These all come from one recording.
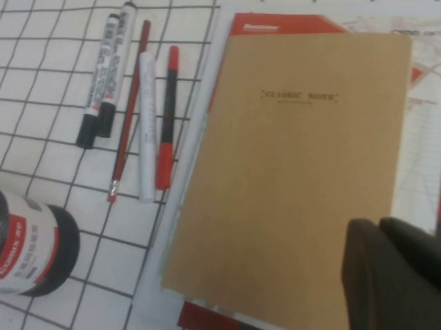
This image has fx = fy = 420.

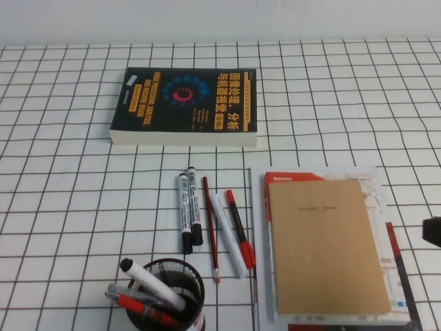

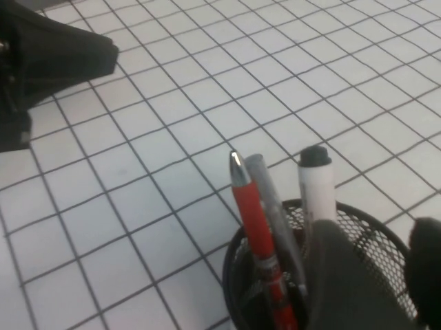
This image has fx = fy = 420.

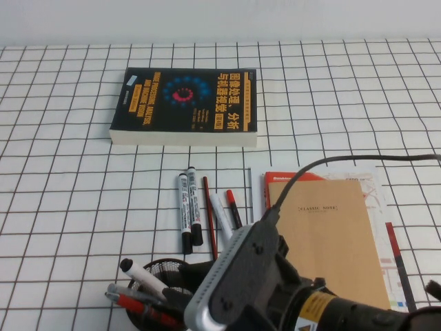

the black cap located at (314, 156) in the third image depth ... 19.7 cm.
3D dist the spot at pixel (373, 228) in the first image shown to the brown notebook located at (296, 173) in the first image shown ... 19.9 cm.
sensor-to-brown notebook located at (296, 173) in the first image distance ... 30.2 cm.
